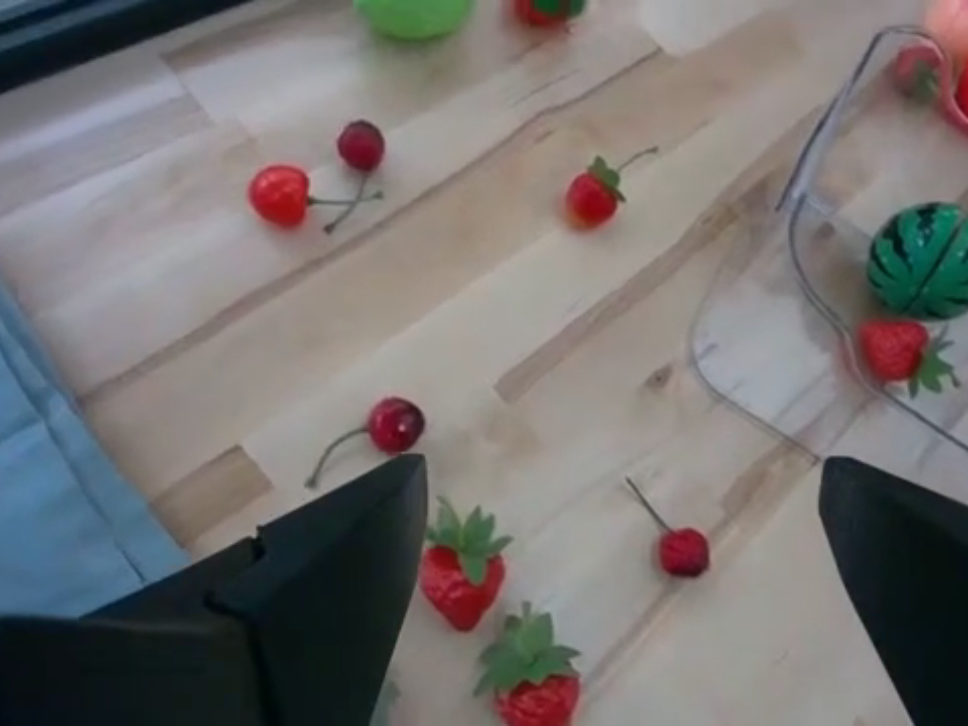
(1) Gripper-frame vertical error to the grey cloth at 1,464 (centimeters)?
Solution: Down by 5.2 centimetres
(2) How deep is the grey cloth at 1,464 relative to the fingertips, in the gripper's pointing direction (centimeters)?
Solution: 10.2 centimetres
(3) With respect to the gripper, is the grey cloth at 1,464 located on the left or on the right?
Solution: Left
